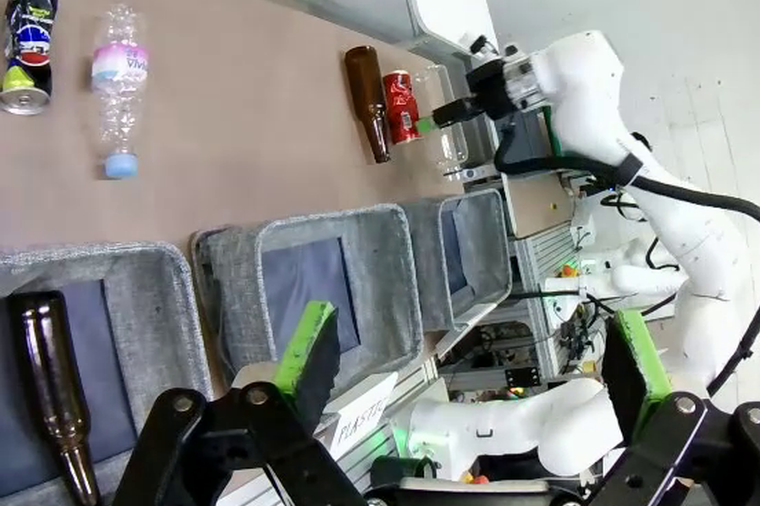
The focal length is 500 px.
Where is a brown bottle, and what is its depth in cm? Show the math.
Position in the image: (362, 66)
Opposite edges: (358, 46), (381, 161)
Size in pixels = sqrt((381 - 358)^2 + (161 - 46)^2) = 117 px
Real size: about 19.7 cm
Distance from the camera = focal length * real size / size in pixels = 500 * 19.7 / 117 = 84.2 cm
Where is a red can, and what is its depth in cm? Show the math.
Position in the image: (402, 110)
Opposite edges: (395, 70), (407, 141)
Size in pixels = sqrt((407 - 395)^2 + (141 - 70)^2) = 72 px
Real size: about 13.2 cm
Distance from the camera = focal length * real size / size in pixels = 500 * 13.2 / 72 = 91.7 cm
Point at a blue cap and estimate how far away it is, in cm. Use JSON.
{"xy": [120, 165], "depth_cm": 39.3}
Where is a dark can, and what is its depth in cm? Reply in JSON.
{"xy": [32, 7], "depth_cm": 30.7}
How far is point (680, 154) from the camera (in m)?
3.30
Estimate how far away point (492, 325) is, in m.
2.07
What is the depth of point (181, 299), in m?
0.36
